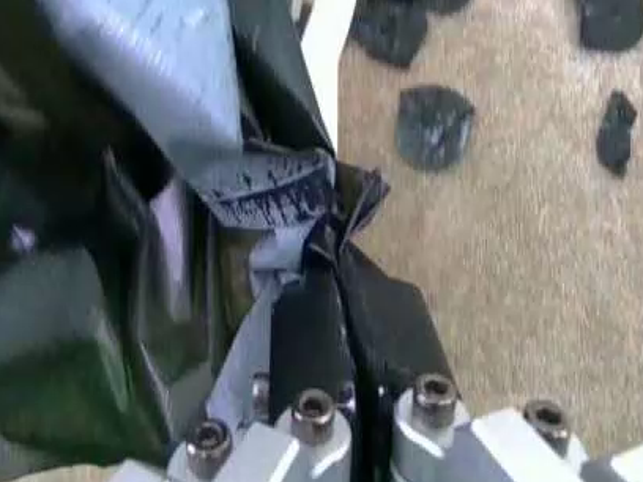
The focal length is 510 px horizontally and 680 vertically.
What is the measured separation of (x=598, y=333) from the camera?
1.268ft

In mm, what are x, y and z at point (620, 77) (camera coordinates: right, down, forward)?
(244, -100, 446)

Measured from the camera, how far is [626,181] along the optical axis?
41.9 centimetres

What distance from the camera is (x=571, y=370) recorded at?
0.379m

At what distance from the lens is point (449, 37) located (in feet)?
1.555

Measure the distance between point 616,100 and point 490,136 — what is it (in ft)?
0.322

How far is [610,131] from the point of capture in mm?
431

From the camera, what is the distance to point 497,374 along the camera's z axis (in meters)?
0.384

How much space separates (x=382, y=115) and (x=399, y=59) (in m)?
0.045

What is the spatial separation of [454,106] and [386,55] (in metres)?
0.070

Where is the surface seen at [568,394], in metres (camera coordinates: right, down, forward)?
(0.173, 0.082, 0.374)

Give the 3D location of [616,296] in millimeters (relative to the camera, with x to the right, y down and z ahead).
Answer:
(216, 31, 394)

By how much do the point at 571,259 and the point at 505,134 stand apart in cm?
9.3

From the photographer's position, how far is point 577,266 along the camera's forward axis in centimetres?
40.4

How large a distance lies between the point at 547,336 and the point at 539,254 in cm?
4.9

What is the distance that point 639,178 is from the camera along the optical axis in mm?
419

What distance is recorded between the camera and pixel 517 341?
391 millimetres

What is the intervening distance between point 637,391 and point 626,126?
160mm
